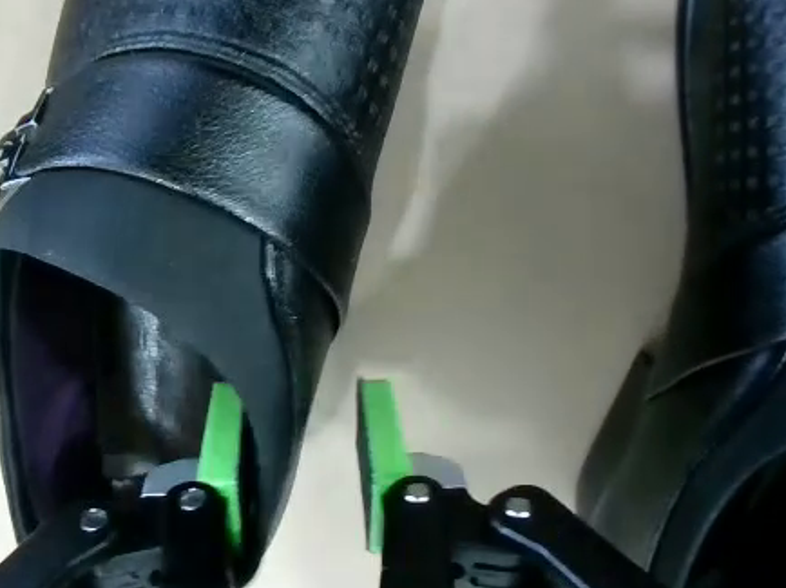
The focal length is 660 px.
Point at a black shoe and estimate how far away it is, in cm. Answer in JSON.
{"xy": [174, 241], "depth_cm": 10.5}
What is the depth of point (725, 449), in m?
0.10
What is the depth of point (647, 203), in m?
0.17
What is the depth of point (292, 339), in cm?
11.2
